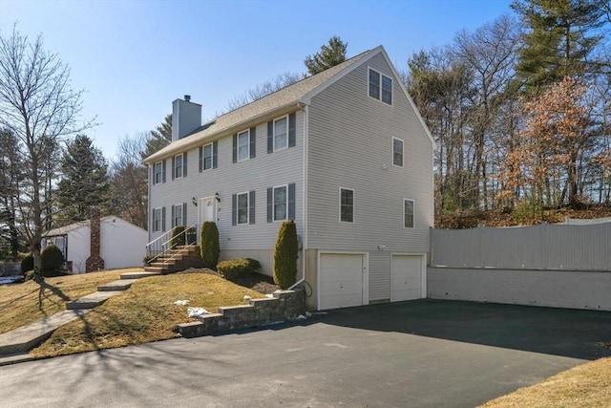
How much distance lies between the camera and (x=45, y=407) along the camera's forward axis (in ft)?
16.5

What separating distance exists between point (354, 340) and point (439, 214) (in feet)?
55.3

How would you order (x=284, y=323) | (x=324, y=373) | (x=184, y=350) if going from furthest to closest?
(x=284, y=323) > (x=184, y=350) > (x=324, y=373)

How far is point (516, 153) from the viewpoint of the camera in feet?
64.7

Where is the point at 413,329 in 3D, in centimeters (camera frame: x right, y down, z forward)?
(265, 306, 1012)

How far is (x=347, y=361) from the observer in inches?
276

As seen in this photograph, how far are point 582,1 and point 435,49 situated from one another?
30.1 feet

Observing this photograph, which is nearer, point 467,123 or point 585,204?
point 585,204

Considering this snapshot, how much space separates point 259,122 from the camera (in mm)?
15086

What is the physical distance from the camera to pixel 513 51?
24516mm

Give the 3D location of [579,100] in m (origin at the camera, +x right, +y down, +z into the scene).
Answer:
(12.52, -4.70, 18.86)

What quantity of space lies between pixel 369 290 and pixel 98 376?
10.3m

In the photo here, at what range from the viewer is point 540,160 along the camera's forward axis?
19.3 m

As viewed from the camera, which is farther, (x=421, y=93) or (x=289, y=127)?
(x=421, y=93)

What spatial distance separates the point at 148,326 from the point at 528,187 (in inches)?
739

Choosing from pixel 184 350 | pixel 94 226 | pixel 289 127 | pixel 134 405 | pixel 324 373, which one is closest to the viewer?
pixel 134 405

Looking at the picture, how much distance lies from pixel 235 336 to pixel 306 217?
15.6 feet

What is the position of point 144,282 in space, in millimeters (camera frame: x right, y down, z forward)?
(-5180, 2521, 13312)

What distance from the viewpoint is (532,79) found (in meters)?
21.9

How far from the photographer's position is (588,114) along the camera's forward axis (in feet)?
62.3

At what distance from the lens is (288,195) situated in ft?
44.6

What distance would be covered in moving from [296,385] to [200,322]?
4561 millimetres

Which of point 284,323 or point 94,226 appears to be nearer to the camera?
point 284,323
